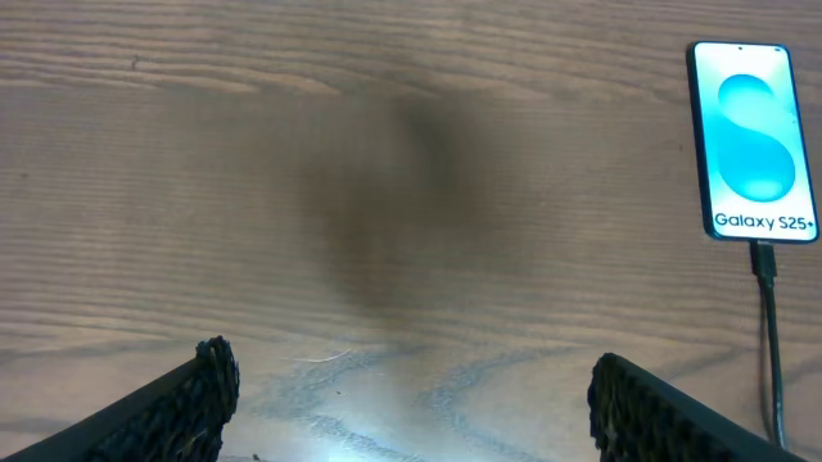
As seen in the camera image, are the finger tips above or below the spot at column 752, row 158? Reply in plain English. In the camera image, the finger tips are below the spot at column 752, row 158.
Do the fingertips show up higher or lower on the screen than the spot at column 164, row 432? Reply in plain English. In the photo, the fingertips appear higher than the spot at column 164, row 432.
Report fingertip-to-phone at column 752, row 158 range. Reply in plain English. approx 33.0 cm
